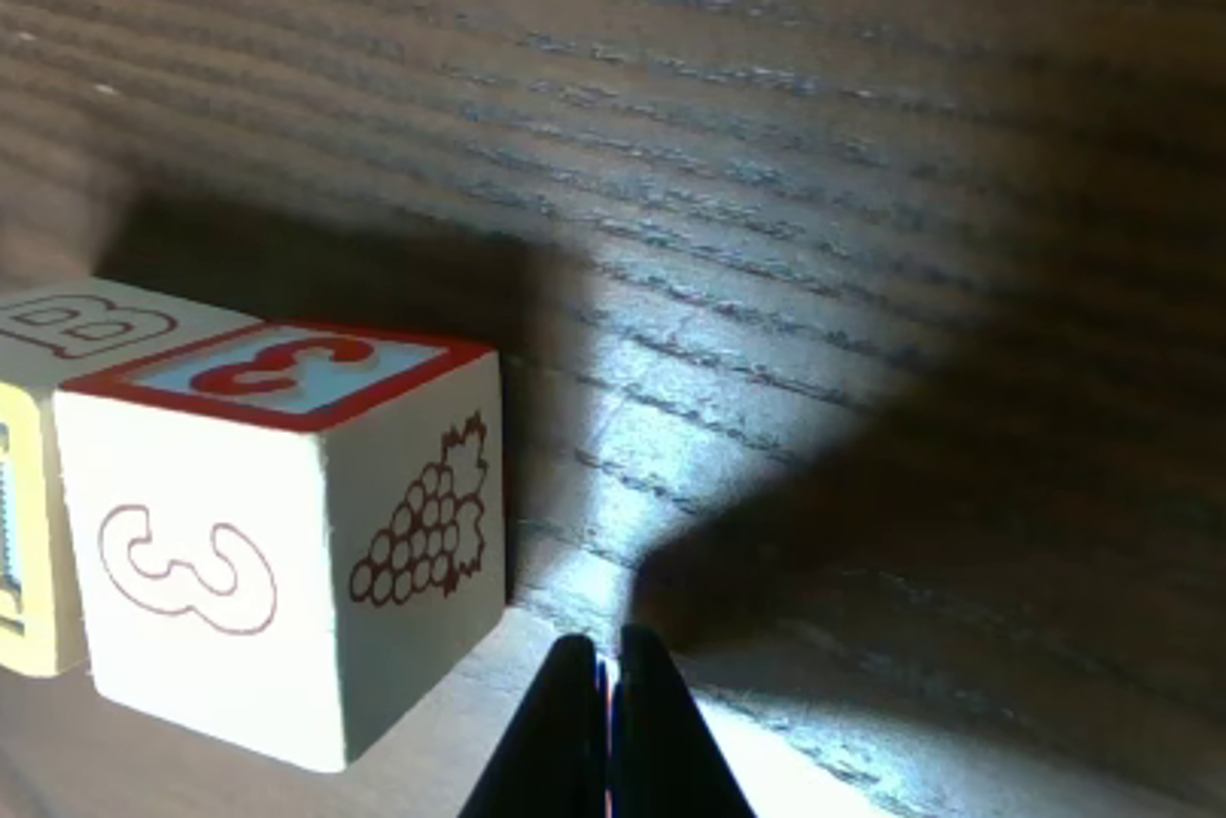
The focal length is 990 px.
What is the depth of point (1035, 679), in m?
0.087
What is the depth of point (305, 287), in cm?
10.9
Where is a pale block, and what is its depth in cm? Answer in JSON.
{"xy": [284, 451], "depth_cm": 7.6}
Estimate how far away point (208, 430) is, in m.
0.079
